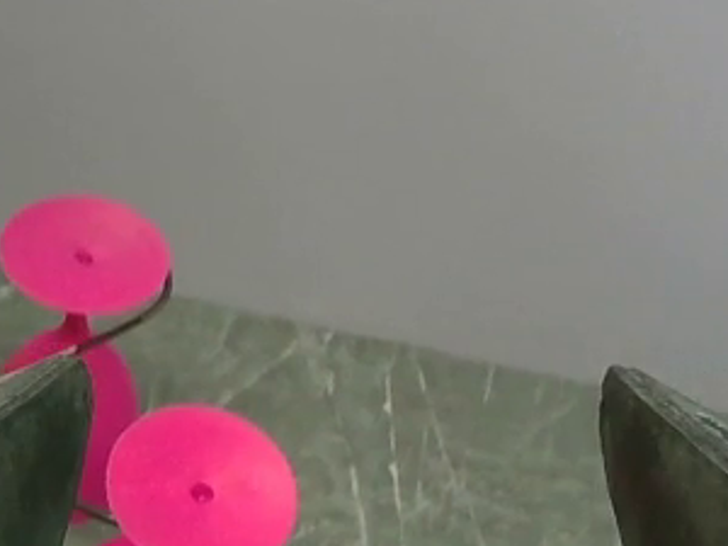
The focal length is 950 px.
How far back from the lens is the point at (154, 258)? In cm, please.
43.6

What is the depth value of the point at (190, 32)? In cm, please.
73.5

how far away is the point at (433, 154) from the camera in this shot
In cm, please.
82.2

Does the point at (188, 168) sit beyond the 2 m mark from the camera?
No

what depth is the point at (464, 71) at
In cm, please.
76.5

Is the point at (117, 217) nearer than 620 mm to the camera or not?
Yes

